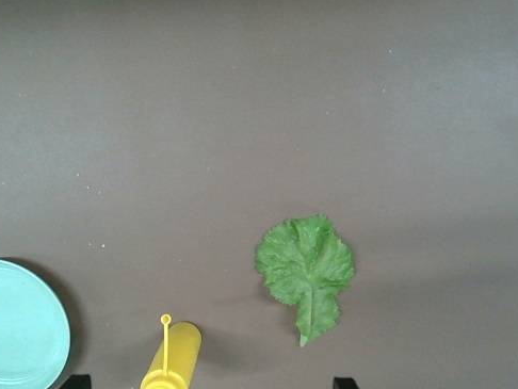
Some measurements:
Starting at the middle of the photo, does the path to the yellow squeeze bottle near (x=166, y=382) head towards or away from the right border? away from
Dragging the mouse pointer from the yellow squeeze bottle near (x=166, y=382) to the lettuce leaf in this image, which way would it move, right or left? right
